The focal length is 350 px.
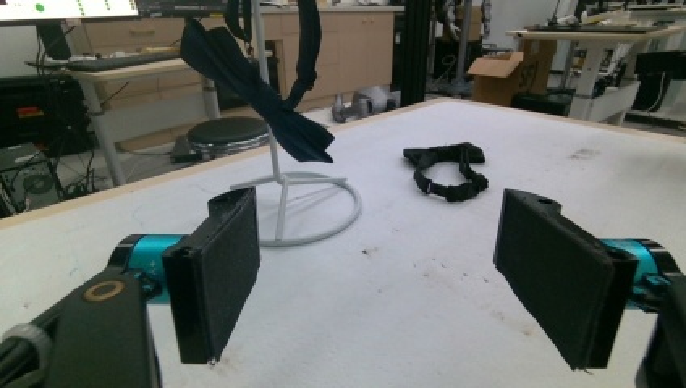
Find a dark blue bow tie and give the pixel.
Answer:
(256, 80)

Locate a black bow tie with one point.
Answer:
(447, 170)

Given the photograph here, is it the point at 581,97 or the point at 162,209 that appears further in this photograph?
the point at 581,97

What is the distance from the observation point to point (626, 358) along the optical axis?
0.615 feet

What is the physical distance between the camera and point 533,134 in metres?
0.520

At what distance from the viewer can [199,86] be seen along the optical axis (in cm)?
186.9

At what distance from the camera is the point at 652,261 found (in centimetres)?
7.1

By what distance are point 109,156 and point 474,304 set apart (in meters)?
1.785

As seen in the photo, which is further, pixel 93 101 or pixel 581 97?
pixel 581 97

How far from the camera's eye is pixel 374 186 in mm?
374

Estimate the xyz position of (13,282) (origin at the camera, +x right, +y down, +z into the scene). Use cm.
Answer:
(-23.6, 6.3, 25.0)

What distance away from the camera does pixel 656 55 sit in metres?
0.413

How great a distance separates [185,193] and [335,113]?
98.72 inches

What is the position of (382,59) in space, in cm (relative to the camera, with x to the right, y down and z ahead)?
(39.4, -135.7, 352.2)

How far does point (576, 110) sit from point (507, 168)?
1813 mm

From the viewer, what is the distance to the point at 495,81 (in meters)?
2.206

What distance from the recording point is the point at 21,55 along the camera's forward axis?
2.181 meters

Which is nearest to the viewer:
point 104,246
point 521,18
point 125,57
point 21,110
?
point 104,246

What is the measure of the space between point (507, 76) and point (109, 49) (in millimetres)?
2361
